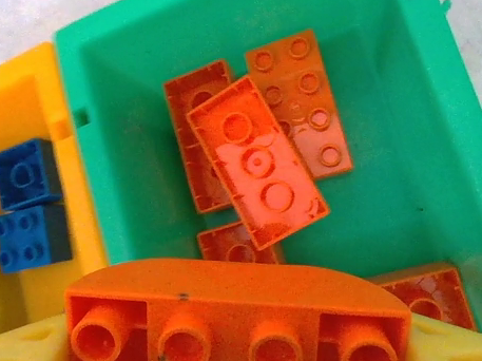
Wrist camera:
[request] How far is it from the fingertips to the orange brick near (286, 68), in cm? Digits only.
[reply] 12.2
[request] Say whether the arm needs to shift left or right to align with the small blue brick near (25, 171).
[reply] left
[request] If the end effector travels 20 centimeters straight along where it's pointed, does it stop short of the small blue brick near (25, 171)?
[reply] nope
